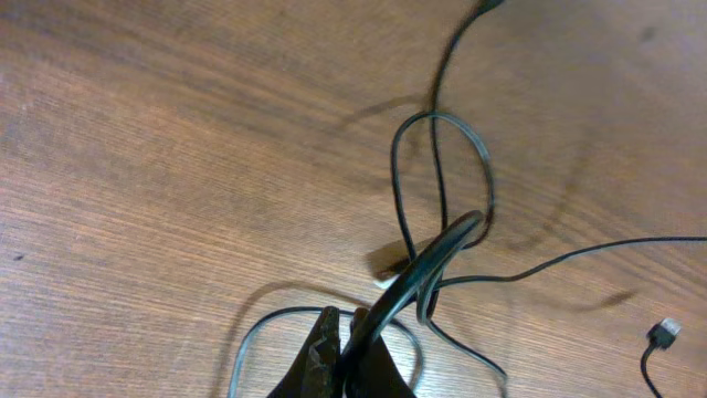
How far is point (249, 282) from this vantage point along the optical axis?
0.192m

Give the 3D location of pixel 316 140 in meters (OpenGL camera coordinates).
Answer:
(-0.021, 0.032, -0.196)

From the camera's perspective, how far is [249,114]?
0.183 m

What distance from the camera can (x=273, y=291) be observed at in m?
0.198

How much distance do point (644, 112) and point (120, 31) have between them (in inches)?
14.35

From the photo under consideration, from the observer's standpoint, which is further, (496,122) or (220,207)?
(496,122)

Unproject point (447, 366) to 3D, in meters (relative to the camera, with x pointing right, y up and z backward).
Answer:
(0.065, -0.115, -0.247)

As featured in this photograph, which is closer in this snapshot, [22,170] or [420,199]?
[22,170]

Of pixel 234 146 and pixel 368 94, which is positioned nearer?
pixel 234 146

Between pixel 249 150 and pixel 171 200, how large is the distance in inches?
1.75

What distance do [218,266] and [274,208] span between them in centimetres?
4.2

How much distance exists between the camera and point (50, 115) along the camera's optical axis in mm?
154

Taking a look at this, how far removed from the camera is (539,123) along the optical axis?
25.1 cm

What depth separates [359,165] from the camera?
20.7cm

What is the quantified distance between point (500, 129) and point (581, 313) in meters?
0.172

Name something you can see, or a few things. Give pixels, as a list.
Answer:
- black cable strand (436,253)

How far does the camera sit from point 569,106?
259 mm

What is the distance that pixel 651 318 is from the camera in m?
0.324
